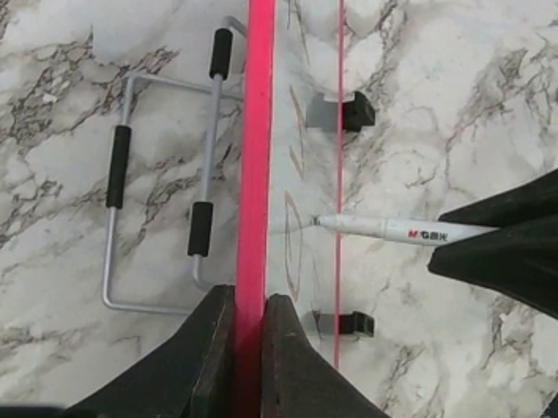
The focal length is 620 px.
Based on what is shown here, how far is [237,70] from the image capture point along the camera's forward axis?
43.7 cm

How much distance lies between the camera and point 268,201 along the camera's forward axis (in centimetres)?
13.7

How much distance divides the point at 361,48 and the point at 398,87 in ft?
0.135

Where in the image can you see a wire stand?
(200, 227)

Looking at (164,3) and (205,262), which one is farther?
(164,3)

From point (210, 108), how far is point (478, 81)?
0.232m

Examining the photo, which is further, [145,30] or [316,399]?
[145,30]

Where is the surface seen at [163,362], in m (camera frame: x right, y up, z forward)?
(-0.018, -0.024, 0.096)

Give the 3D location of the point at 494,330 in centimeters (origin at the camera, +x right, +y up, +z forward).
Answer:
(16.2, -9.2, 46.3)

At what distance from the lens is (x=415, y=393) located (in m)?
0.428

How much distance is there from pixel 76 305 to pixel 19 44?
0.548 ft

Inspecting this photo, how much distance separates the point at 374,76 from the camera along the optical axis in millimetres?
477

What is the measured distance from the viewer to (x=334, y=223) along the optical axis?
0.259 m

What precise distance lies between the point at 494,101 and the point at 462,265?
0.311 meters

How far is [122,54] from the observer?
410 millimetres

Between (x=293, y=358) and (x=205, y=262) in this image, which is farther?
(x=205, y=262)

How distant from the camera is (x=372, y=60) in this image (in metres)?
0.480

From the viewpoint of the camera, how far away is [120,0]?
41.8cm
